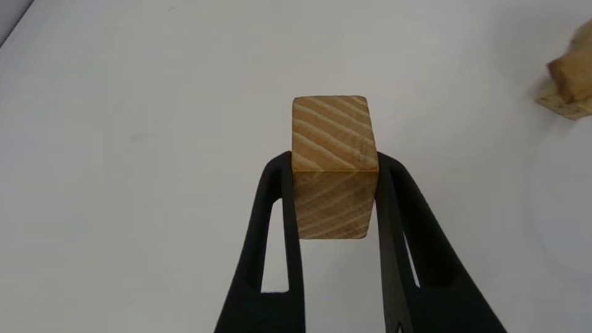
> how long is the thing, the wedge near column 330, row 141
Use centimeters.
4.8 cm.
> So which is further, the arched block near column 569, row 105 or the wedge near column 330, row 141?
The arched block.
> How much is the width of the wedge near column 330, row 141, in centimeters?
2.5 cm.
